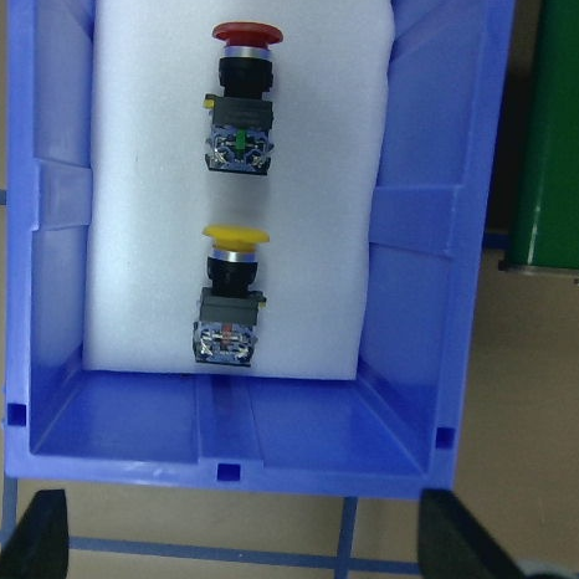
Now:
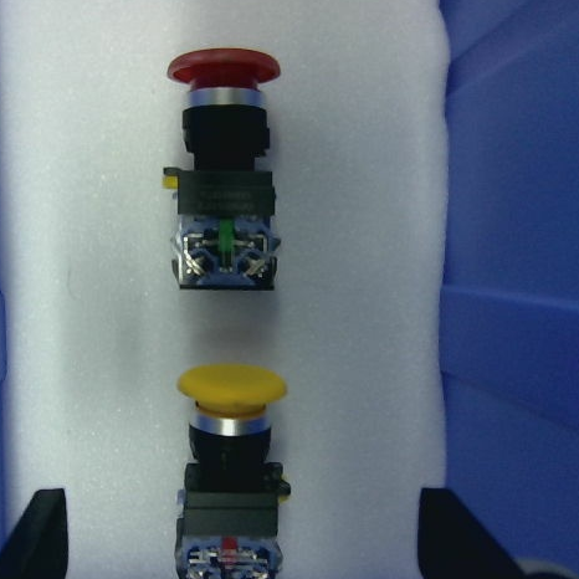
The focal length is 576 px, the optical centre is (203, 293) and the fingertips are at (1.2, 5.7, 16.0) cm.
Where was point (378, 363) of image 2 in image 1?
[329, 234]
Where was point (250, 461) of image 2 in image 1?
[243, 281]
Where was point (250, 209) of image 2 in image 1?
[257, 124]
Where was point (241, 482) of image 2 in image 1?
[237, 293]
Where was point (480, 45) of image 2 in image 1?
[412, 29]
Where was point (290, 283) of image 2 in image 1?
[278, 178]
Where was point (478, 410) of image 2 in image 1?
[387, 262]
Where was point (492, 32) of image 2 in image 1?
[420, 21]
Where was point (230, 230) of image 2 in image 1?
[243, 136]
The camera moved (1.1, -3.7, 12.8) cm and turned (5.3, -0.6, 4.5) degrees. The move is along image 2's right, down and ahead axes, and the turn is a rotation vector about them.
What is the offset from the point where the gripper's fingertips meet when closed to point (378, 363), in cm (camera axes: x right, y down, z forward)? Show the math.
Same point in image 1: (329, 234)
Lens distortion: small
Corrected for the turn = (329, 234) rotated by (-5.3, 0.6, -4.5) degrees = (332, 277)
Shift in y = 277 - 363 = -86 px
Pixels from centre = 277 - 293 = -16 px
Depth = (focal length * move down - pixels from centre * move ahead) / shift = (576 * (-3.7) - (-16) * 12.8) / (-86) = (-2131.2 - (-204.8)) / (-86) = -1926.4 / (-86) = 22.4 cm
Right of the camera = (x - centre x) * depth / focal length = (378 - 203) * 22.4 / 576 = 6.8 cm
Down from the camera = (y - centre y) * depth / focal length = (363 - 293) * 22.4 / 576 = 2.7 cm
From the fingertips = (right, down, depth) - fingertips = (6.8, 2.7, 22.4) - (1.2, 5.7, 16.0) = (5.6, -3.0, 6.4) cm
Would the fingertips close on that exact spot? no
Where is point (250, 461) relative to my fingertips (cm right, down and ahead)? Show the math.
Same point in image 1: (243, 281)
Lens distortion: small
Corrected for the turn = (243, 281) rotated by (-5.3, 0.6, -4.5) degrees = (250, 331)
Shift in y = 331 - 461 = -130 px
Pixels from centre = 331 - 293 = 38 px
Depth = (focal length * move down - pixels from centre * move ahead) / shift = (576 * (-3.7) - 38 * 12.8) / (-130) = (-2131.2 - 486.4) / (-130) = -2617.6 / (-130) = 20.1 cm
Right of the camera = (x - centre x) * depth / focal length = (250 - 203) * 20.1 / 576 = 1.6 cm
Down from the camera = (y - centre y) * depth / focal length = (461 - 293) * 20.1 / 576 = 5.9 cm
From the fingertips = (right, down, depth) - fingertips = (1.6, 5.9, 20.1) - (1.2, 5.7, 16.0) = (0.4, 0.2, 4.1) cm
Would the fingertips close on that exact spot? no
